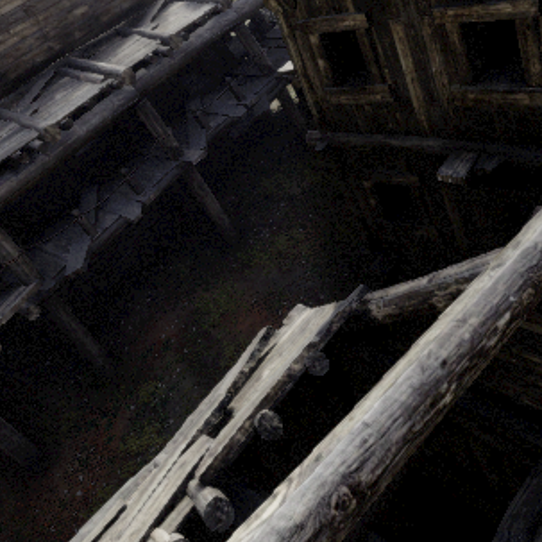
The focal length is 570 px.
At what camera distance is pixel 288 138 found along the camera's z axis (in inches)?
759

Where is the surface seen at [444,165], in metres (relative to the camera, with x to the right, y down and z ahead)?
(2.41, -1.47, 7.59)

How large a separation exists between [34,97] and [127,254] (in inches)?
200

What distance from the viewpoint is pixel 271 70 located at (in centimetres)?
1693

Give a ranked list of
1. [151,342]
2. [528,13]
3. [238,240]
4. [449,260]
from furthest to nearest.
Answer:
1. [238,240]
2. [151,342]
3. [449,260]
4. [528,13]

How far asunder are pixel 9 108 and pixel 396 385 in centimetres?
1377

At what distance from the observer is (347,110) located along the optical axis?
8781 mm

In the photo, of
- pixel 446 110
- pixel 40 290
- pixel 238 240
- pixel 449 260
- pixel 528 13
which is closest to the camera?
pixel 528 13

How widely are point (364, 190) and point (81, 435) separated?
9.18 m

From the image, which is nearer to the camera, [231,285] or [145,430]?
[145,430]

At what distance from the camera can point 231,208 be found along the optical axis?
1795 centimetres

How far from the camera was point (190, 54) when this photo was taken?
15156 millimetres

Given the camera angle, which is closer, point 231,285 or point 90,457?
point 90,457

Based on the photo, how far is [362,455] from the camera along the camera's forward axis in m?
3.52

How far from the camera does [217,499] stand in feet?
19.6

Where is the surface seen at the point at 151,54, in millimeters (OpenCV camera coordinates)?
(-3110, -5704, 14599)

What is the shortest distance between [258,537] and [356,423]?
31.4 inches

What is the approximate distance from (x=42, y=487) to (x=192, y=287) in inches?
218

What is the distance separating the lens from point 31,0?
14.5 meters

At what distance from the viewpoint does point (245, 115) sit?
1595 cm

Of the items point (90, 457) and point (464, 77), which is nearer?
point (464, 77)

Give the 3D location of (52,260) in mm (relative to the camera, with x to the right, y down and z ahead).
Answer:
(-5035, -403, 14277)

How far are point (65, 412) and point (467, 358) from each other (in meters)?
13.3
